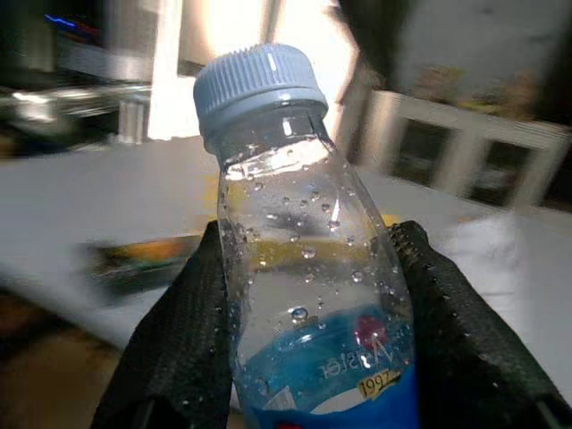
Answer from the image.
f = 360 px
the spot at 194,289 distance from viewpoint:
0.069 meters
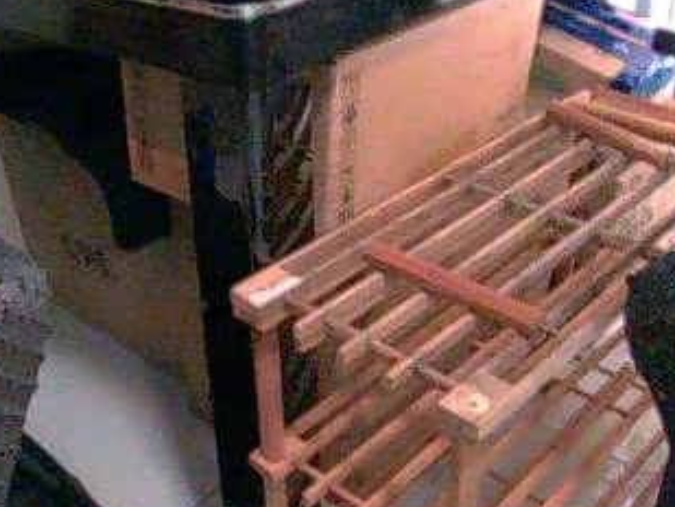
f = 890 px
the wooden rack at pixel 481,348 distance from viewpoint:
0.671 meters
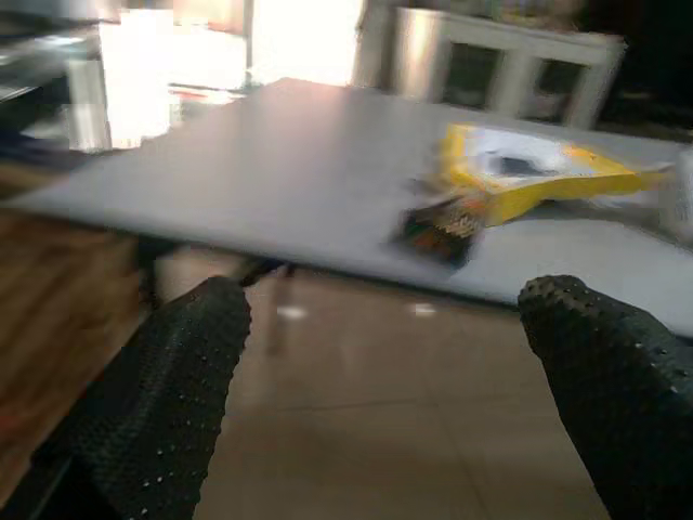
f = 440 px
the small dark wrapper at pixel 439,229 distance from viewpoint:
0.309 meters
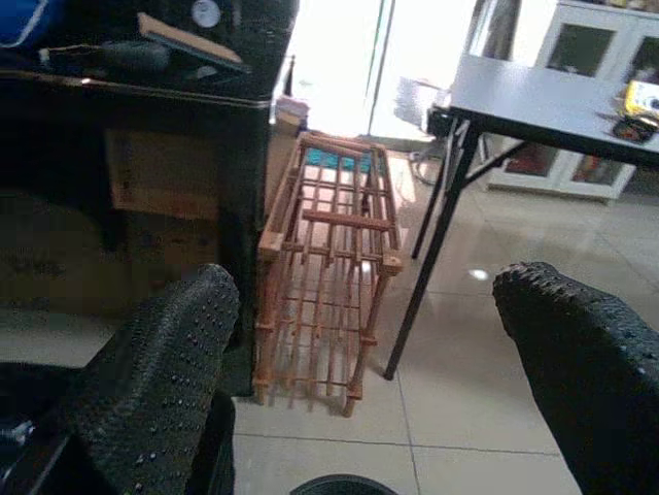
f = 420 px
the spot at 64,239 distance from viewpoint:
0.888 meters
